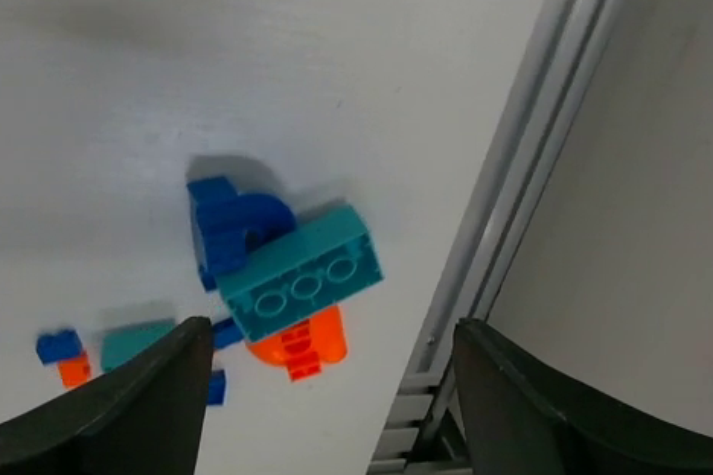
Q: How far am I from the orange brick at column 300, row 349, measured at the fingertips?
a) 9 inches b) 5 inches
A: b)
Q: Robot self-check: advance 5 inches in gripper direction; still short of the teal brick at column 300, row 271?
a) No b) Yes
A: a)
